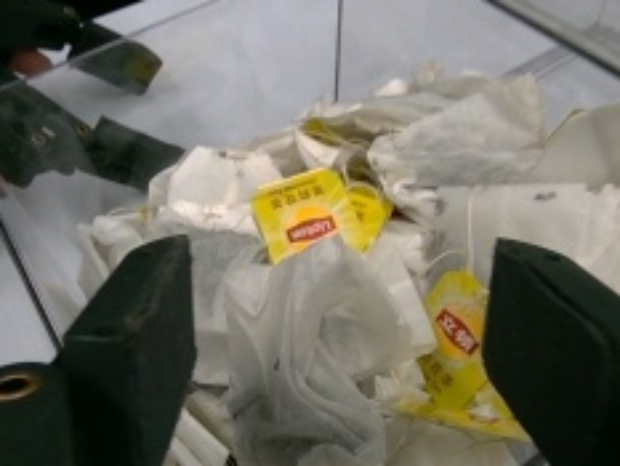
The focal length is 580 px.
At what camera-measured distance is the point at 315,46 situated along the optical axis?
0.209m

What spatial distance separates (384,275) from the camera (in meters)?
0.151

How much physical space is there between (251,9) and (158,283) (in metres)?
0.128

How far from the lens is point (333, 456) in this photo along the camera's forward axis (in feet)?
0.394

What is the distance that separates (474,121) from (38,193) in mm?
138

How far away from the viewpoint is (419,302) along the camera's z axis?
14.2 centimetres

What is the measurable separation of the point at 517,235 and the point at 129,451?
11.6cm

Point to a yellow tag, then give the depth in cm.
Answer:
(302,214), 17.2 cm

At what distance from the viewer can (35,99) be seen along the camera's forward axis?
0.161m

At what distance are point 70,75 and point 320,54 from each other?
0.292 feet

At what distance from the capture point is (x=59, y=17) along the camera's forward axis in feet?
0.863

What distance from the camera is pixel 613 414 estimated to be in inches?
2.74

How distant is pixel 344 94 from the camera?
230 mm

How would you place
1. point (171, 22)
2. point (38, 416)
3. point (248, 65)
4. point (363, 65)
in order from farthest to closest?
point (363, 65)
point (248, 65)
point (171, 22)
point (38, 416)

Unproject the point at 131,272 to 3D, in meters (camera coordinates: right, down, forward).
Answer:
(-0.027, 0.006, 0.088)

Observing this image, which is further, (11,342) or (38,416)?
(11,342)

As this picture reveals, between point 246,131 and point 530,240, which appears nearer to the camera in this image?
point 530,240

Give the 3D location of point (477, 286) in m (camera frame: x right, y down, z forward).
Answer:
(0.045, 0.014, 0.155)
